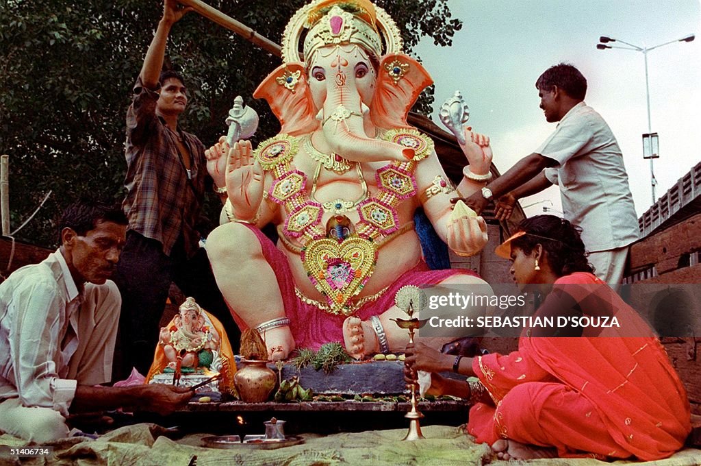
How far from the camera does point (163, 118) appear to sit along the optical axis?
491 centimetres

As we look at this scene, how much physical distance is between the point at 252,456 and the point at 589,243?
2008 mm

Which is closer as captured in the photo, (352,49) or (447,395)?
(447,395)

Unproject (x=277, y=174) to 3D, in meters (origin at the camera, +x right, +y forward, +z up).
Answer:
(-0.42, 4.49, 0.34)

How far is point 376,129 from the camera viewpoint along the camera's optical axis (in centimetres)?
459

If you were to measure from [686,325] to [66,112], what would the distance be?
14.9 feet

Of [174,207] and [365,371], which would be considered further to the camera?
[174,207]

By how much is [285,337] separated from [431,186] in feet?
3.85

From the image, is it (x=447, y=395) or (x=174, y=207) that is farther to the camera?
(x=174, y=207)

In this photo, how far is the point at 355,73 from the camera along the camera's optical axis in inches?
175

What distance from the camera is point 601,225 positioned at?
385 centimetres

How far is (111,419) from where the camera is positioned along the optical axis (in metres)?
3.42

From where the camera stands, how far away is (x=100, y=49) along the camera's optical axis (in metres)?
5.90

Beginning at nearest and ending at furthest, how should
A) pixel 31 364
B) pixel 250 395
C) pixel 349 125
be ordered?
pixel 31 364 → pixel 250 395 → pixel 349 125

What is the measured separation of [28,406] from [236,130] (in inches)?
84.4

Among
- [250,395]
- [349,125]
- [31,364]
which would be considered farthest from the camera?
[349,125]

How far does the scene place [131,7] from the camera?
596 cm

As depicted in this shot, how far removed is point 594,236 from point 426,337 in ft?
3.21

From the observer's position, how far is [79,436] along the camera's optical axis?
9.76 ft

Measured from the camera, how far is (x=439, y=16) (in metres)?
5.46

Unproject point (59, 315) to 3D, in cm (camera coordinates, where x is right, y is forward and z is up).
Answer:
(-117, 313, -33)

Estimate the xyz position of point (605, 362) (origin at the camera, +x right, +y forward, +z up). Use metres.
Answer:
(0.89, 2.73, -0.45)

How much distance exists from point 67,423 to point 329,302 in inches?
60.8
